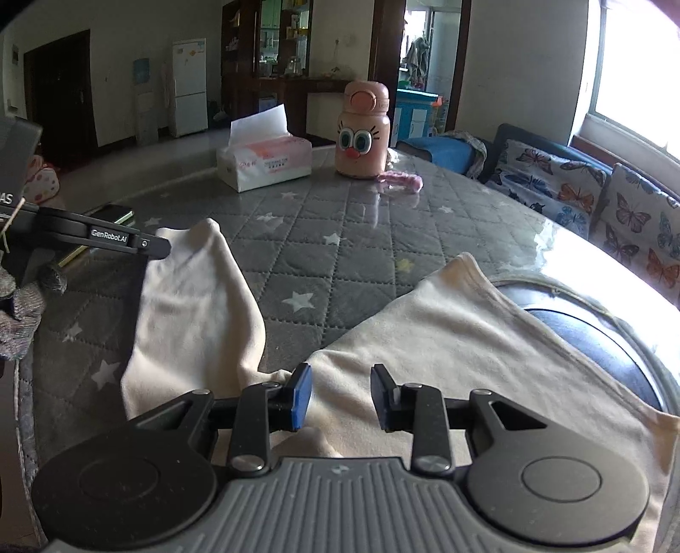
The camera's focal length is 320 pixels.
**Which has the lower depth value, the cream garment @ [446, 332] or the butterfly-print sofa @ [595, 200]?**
The cream garment

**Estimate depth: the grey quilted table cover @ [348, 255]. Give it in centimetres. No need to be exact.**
30 cm

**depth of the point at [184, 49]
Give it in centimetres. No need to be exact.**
286 cm

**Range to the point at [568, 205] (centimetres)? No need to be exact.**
119 cm

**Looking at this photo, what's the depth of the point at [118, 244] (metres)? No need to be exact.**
0.18 m

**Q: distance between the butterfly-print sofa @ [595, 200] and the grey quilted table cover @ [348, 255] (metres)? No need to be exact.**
1.59 m

